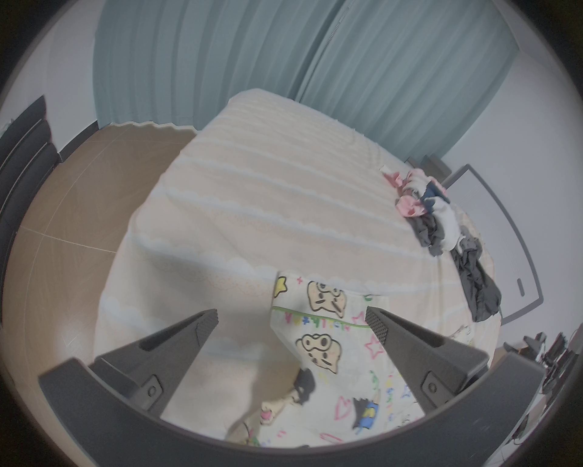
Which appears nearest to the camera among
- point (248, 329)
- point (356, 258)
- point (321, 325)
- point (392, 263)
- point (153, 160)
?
point (248, 329)

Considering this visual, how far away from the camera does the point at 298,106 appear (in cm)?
67.9

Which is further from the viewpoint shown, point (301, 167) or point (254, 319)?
point (301, 167)

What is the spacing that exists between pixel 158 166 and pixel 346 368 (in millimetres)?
1101

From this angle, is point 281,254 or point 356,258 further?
point 356,258

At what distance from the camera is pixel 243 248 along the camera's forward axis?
0.168 meters

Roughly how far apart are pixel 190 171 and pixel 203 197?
2.48 inches

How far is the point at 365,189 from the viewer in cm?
36.8

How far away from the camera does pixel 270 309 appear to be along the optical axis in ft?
0.466

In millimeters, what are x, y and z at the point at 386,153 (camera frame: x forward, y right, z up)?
(839, 598, 510)

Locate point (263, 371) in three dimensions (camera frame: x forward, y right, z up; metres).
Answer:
(0.107, -0.024, -0.118)

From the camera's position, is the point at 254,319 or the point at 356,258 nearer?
the point at 254,319

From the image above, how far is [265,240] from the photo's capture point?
18.3 centimetres

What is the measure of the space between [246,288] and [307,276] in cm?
7.0

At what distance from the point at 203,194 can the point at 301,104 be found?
88.2 centimetres

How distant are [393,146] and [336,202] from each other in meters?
1.506

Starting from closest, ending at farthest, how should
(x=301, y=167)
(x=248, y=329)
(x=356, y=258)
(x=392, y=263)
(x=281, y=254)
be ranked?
(x=248, y=329) < (x=281, y=254) < (x=356, y=258) < (x=392, y=263) < (x=301, y=167)

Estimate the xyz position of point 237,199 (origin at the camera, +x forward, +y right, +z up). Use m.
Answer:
(0.202, -0.072, 0.045)

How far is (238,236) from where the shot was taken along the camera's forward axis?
174mm

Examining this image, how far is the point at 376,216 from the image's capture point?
1.031ft

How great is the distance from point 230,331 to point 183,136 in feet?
4.374

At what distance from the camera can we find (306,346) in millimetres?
133

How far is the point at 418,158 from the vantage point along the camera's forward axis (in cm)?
138.6
